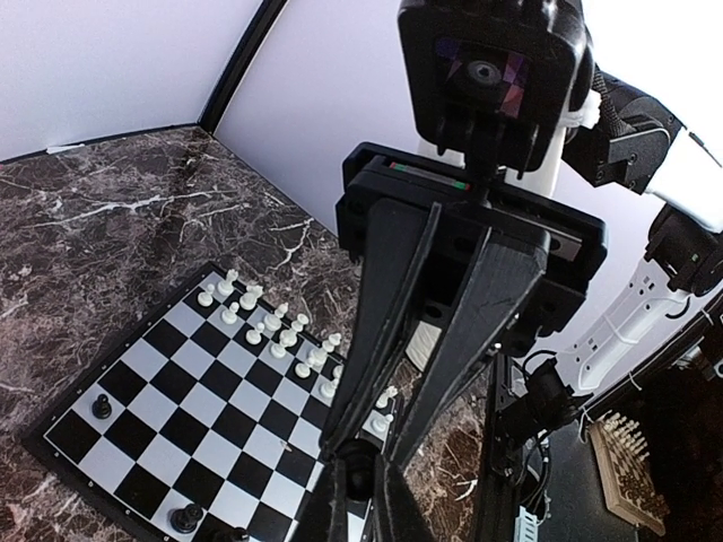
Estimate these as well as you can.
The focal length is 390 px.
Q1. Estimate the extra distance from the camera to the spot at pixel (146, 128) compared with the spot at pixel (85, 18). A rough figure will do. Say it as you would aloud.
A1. Twenty-six centimetres.

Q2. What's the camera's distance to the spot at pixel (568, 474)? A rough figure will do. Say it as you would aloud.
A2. Fifty-four centimetres.

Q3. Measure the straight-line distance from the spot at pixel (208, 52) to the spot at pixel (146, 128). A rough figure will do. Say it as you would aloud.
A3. Seventeen centimetres.

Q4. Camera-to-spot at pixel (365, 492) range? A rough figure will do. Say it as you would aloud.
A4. Eight centimetres.

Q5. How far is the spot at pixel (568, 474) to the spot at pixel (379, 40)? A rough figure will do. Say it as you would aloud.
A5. Eighty-two centimetres.

